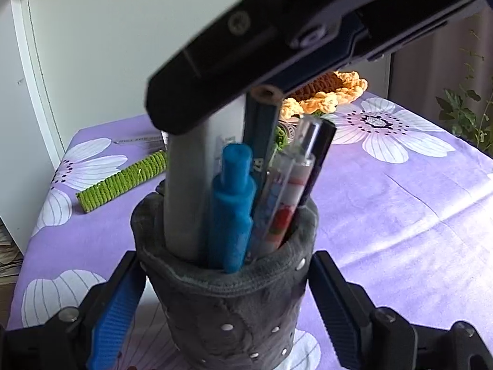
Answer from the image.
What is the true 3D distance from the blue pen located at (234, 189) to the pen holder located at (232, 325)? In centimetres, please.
~5 centimetres
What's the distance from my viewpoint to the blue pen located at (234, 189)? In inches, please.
~3 inches
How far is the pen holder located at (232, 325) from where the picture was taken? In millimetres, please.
~90 millimetres
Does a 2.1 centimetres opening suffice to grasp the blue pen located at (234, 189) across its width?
yep
